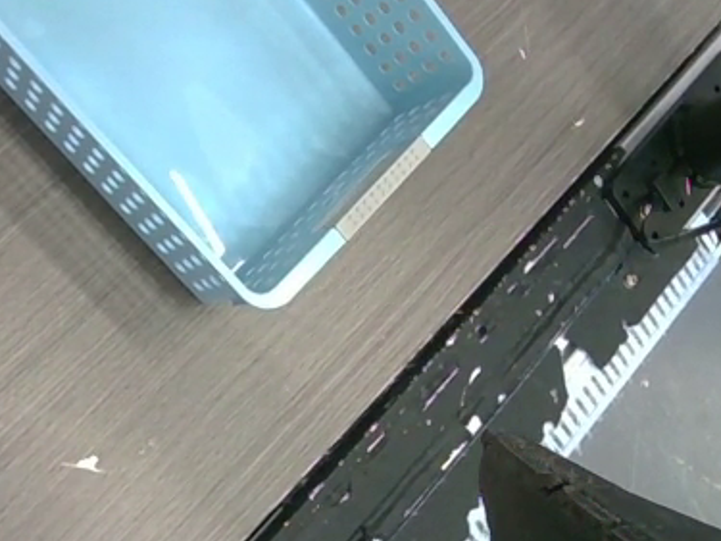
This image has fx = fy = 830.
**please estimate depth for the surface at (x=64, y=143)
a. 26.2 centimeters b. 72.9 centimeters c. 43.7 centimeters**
c

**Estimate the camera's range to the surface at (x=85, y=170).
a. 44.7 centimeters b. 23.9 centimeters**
a

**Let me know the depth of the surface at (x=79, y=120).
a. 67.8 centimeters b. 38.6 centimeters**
b

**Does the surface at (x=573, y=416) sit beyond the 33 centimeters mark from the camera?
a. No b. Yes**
b

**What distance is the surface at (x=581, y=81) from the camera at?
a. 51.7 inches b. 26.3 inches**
b

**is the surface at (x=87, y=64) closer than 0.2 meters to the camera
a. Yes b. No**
b

